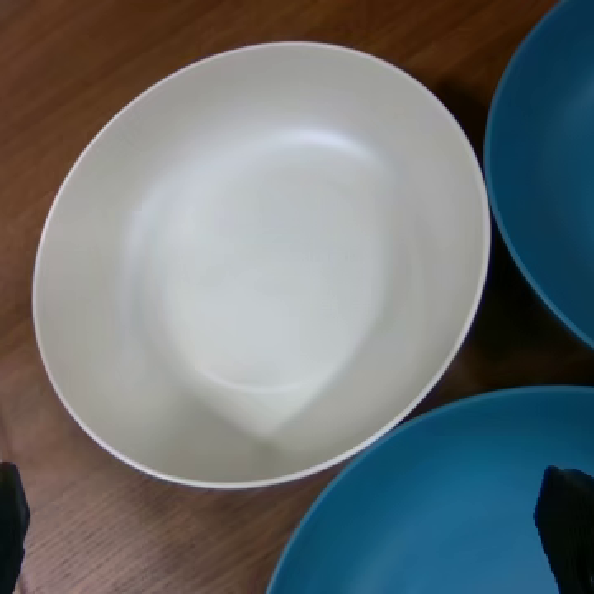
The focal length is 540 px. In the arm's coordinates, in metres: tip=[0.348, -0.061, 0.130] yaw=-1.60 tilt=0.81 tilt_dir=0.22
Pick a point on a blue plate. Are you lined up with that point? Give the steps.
Blue plate: pixel (419, 525)
Going straight down, the gripper lands at: (368, 491)
Error right in the image ≈ 0.016 m
Error up in the image ≈ -0.012 m
Image right, in the arm's axes = (cos(yaw), sin(yaw)) = (cos(-1.60), sin(-1.60)) = (-0.029, -1.000)
Image up, in the arm's axes = (-sin(yaw), cos(yaw)) = (1.000, -0.029)
Move = error right × image right + error up × image up = 0.016 × (-0.029, -1.000) + (-0.012) × (1.000, -0.029) = (-0.012, -0.016) m
Target = tip + move = (0.348, -0.061) + (-0.012, -0.016) = (0.336, -0.077) m
Distance to move = √((-0.012)² + (-0.016)²) = 0.02000 m
Lined up (within 0.02 m)? 0.02000 ≥ 0.02, so no
